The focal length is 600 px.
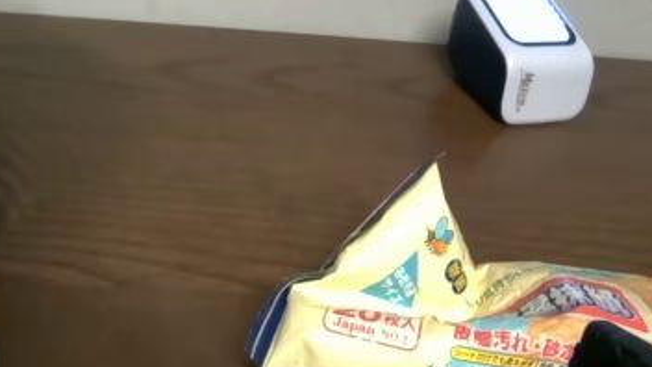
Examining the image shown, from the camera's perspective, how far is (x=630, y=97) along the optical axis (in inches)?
23.60

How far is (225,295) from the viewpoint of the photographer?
0.314m

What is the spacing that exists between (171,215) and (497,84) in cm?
28.8

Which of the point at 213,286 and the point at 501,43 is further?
the point at 501,43

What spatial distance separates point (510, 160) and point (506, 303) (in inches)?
8.01

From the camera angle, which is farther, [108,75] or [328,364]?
[108,75]

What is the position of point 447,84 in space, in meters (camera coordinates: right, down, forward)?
(0.111, -0.092, 0.561)

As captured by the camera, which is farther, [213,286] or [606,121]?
[606,121]

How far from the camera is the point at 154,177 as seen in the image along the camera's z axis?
382 mm

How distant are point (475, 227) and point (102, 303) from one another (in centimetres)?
23.2

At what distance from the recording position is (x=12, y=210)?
0.336 m

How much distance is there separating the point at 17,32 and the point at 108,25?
8.2cm

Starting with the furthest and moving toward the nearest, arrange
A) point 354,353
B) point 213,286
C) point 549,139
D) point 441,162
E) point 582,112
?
point 582,112
point 549,139
point 441,162
point 213,286
point 354,353

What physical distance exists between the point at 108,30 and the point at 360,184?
30.2 cm

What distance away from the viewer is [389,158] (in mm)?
445

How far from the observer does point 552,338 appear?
9.90 inches

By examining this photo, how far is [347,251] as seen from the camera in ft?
0.893

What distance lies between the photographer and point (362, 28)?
2.010 feet

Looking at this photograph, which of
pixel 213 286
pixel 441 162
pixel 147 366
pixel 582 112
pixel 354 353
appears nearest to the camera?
pixel 354 353

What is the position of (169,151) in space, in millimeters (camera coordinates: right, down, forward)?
(-109, -23, 409)

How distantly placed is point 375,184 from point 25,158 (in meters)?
0.232

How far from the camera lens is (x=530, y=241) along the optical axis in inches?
15.51

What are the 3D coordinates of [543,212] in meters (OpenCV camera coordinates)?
(0.147, 0.019, 0.423)
